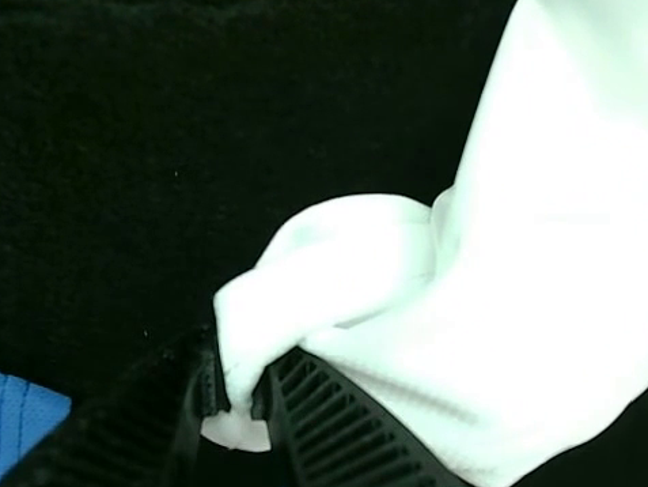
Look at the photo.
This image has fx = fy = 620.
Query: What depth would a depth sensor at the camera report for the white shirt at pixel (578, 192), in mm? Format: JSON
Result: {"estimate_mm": 144}
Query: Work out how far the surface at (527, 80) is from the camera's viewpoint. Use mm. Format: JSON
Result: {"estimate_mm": 142}
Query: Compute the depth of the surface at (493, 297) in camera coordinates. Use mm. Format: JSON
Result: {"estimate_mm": 138}
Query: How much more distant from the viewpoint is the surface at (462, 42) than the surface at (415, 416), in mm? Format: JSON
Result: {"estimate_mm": 21}
